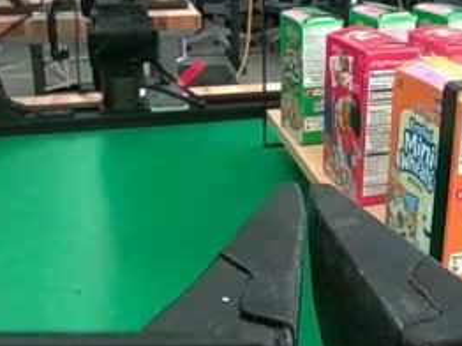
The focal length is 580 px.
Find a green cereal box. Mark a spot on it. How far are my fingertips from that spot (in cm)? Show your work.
Where the fingertips would meet: at (317, 215), depth ~ 10.9 cm
Green cereal box: at (305, 22), depth ~ 53.4 cm
Forward = object depth - fingertip depth = 53.4 - 10.9 = 42.5 cm
Right of the fingertips ~ 3.0 cm
Down from the fingertips ~ -10.6 cm
Straight-line distance = sqrt(forward**2 + right**2 + down**2) = sqrt(42.5**2 + 3.0**2 + (-10.6)**2) = 43.9 cm
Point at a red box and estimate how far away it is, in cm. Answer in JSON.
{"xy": [367, 52], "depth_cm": 40.1}
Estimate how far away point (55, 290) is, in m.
0.398
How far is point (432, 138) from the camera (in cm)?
30.5
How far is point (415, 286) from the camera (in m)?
0.068
